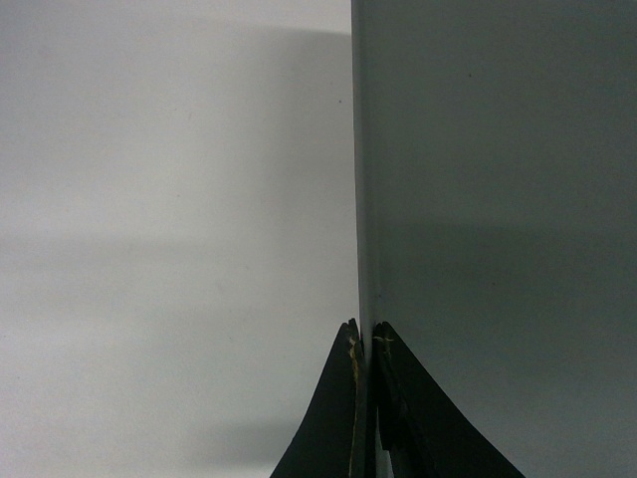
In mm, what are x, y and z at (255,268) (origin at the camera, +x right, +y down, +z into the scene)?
(-38, 11, 210)

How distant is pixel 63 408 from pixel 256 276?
0.337 ft

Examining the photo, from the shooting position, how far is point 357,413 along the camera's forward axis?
7.0 centimetres

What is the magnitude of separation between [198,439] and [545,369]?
5.71 inches

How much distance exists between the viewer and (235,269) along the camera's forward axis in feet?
0.684

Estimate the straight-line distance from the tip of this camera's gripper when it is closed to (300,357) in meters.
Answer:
0.098

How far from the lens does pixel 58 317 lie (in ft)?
0.622

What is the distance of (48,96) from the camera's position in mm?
232

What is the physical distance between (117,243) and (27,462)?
0.101 m

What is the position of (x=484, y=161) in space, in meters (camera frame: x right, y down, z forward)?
(0.050, -0.027, 0.128)

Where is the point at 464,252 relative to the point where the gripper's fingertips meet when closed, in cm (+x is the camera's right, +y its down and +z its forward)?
(3.1, -2.1, 1.7)

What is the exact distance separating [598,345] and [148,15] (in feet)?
0.985

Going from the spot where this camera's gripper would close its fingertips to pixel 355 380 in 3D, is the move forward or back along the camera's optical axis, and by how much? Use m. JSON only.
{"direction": "back", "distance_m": 0.023}

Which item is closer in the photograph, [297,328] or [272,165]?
[297,328]

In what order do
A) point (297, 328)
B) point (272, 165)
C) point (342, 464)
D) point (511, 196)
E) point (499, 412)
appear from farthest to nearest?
1. point (272, 165)
2. point (297, 328)
3. point (511, 196)
4. point (499, 412)
5. point (342, 464)

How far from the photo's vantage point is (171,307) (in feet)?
0.648

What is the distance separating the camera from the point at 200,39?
0.258 meters

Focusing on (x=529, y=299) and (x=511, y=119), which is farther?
(x=511, y=119)

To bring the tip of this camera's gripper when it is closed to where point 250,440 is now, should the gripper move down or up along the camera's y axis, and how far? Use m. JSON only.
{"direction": "down", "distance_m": 0.065}

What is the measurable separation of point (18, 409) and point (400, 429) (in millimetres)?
181

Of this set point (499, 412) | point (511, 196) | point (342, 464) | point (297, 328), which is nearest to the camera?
point (342, 464)

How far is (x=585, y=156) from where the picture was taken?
135mm

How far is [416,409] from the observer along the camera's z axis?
0.070 meters

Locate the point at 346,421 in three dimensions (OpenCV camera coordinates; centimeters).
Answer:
(0.3, 2.9, 6.7)

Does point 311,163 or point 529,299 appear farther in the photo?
point 311,163

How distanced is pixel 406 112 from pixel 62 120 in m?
0.202

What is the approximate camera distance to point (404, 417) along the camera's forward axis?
0.073 m
